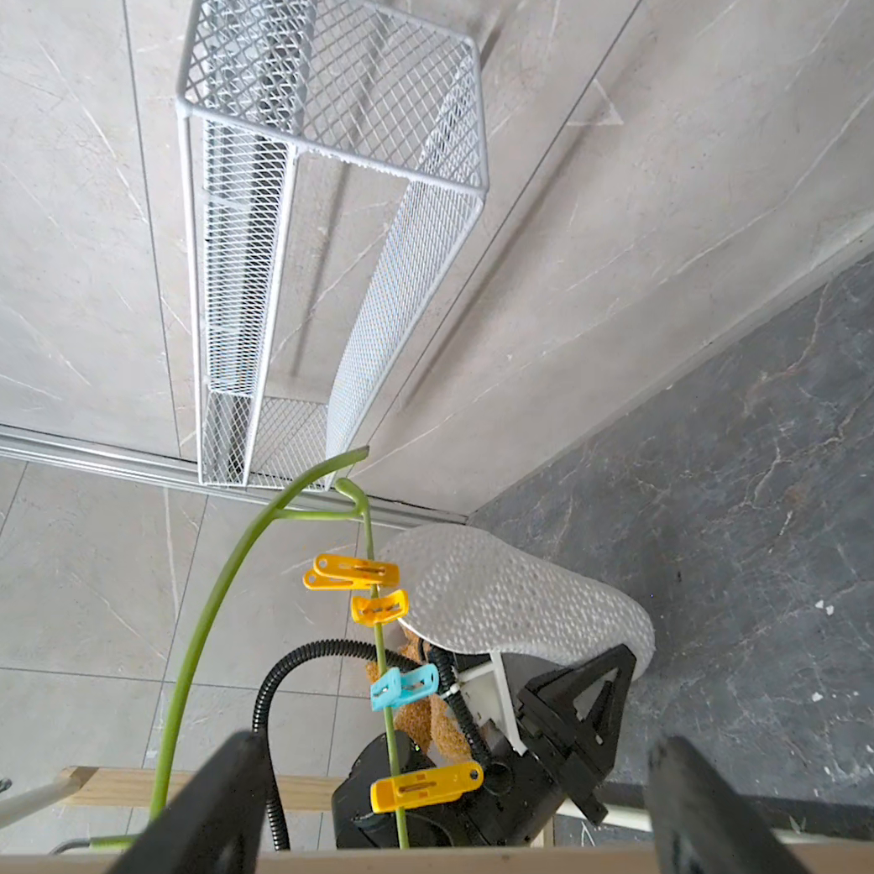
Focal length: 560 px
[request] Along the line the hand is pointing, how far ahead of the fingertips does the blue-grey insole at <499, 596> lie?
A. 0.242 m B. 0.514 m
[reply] A
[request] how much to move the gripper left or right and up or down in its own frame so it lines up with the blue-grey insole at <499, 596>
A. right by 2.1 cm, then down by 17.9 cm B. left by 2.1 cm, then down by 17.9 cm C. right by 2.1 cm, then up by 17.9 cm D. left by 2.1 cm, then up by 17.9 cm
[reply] A
